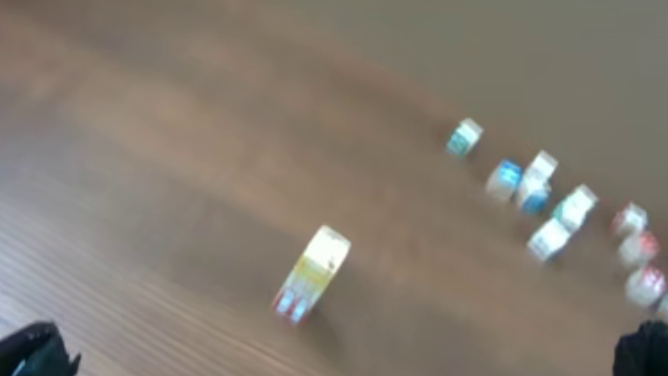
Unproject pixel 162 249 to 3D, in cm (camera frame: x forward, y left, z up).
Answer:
(52.0, 15.1, -5.4)

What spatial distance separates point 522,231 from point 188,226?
1.394ft

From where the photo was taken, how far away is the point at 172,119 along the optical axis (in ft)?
2.073

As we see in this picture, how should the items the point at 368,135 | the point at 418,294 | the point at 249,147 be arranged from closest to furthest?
the point at 418,294
the point at 249,147
the point at 368,135

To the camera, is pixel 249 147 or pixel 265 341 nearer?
pixel 265 341

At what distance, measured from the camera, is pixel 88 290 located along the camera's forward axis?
0.470m

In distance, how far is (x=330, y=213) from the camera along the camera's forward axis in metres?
0.633

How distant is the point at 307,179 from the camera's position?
65.2 centimetres

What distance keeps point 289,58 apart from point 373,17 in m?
0.142

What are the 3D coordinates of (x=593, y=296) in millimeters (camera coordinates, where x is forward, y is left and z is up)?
(716, -321, -134)

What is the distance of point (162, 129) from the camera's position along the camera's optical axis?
614 mm

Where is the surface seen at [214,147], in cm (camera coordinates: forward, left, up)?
(63.0, 12.9, 4.4)

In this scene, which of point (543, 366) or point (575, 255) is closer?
point (543, 366)

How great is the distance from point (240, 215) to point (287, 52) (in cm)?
31.0

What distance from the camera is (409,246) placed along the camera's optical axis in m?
0.647

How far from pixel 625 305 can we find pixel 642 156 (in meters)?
0.250

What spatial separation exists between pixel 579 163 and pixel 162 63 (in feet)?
2.070

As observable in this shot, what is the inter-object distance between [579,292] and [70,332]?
561 millimetres

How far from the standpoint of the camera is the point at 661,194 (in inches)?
34.85

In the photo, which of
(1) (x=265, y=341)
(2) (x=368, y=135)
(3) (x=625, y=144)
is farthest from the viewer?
(3) (x=625, y=144)

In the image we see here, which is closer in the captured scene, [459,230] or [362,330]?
[362,330]

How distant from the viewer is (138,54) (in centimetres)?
68.1

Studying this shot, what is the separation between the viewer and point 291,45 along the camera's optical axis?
821 millimetres
